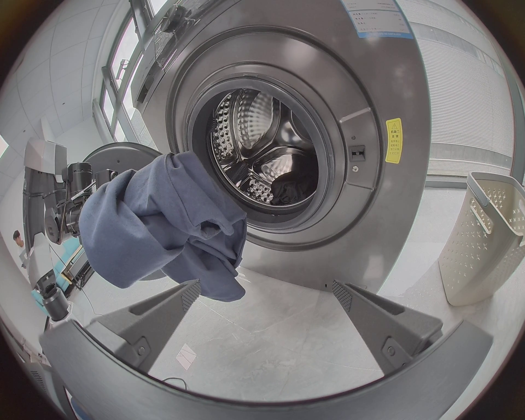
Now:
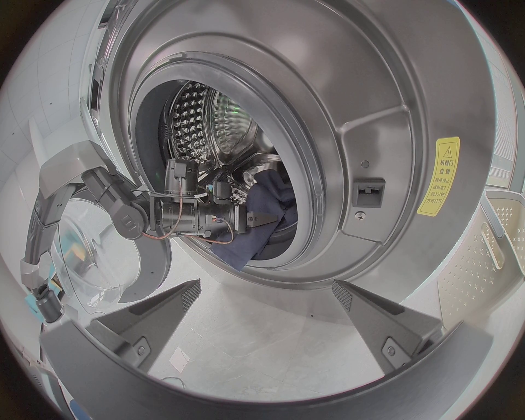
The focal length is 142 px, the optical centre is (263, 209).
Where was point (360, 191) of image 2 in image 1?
[353, 153]
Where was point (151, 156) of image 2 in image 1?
[199, 142]
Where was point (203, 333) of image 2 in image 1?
[223, 312]
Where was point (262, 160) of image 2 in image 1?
[281, 152]
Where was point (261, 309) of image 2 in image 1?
[278, 287]
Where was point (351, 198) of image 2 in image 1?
[349, 159]
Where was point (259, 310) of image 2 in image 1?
[276, 287]
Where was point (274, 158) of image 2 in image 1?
[292, 151]
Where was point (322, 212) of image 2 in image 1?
[333, 168]
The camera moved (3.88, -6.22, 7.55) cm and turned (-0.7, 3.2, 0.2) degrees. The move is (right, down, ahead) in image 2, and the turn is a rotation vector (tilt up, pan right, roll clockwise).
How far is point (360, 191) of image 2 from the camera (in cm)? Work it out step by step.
Same point in image 1: (353, 153)
Lens distortion: too large to triangulate
Depth by eye: about 8.7 cm
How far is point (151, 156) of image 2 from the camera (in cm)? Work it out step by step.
Same point in image 1: (199, 142)
Lens distortion: too large to triangulate
Depth by eye: about 21.4 cm
